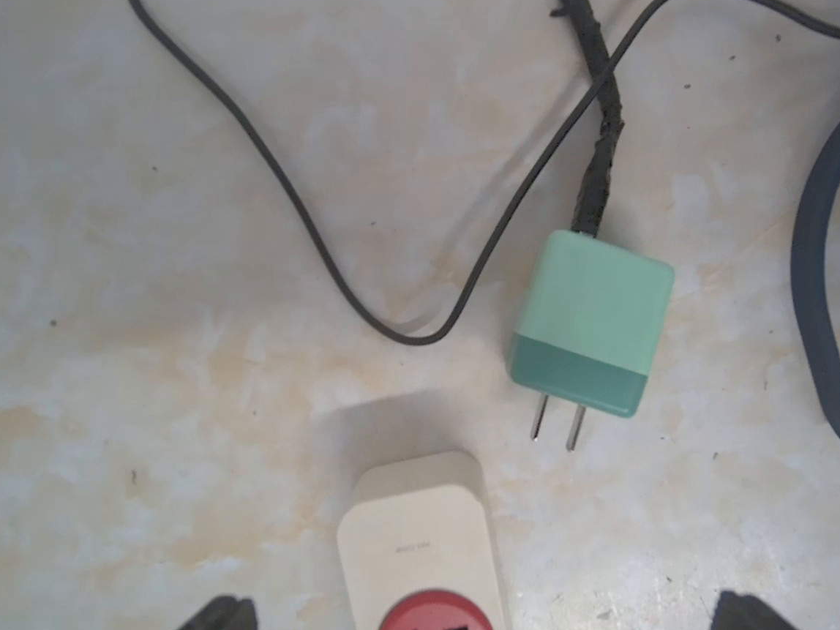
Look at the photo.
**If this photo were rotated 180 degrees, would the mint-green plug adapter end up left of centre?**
yes

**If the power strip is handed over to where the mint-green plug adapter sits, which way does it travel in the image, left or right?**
right

